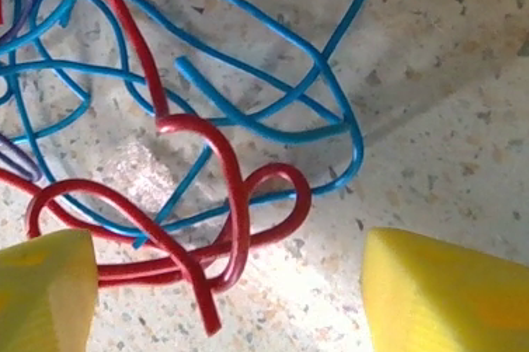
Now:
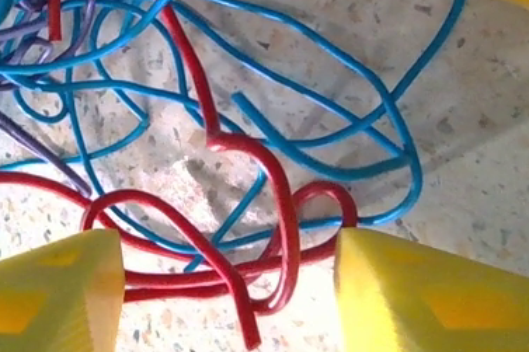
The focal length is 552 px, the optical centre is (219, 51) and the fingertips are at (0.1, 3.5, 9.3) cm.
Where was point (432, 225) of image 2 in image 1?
[365, 176]
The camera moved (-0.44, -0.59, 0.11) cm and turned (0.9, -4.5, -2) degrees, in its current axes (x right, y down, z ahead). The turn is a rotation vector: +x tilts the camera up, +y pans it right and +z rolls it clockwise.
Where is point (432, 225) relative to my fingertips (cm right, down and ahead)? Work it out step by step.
Same point in image 1: (365, 176)
Lens distortion: small
Corrected for the turn = (365, 176) rotated by (-0.9, 4.5, 2) degrees = (408, 194)
Parallax in y = 194 - 225 = -31 px
Pixels from centre = 194 - 51 = 143 px
Depth = (focal length * move down - pixels from centre * move ahead) / parallax = (552 * (-0.59) - 143 * 0.11) / (-31) = (-325.68 - 15.73) / (-31) = -341.41 / (-31) = 11.0 cm
Right of the camera = (x - centre x) * depth / focal length = (432 - 219) * 11.0 / 552 = 4.2 cm
Down from the camera = (y - centre y) * depth / focal length = (225 - 51) * 11.0 / 552 = 3.5 cm
Offset = (right, down, depth) - fingertips = (4.2, 3.5, 11.0) - (0.1, 3.5, 9.3) = (4.1, 0.0, 1.7) cm
Between the fingers? no
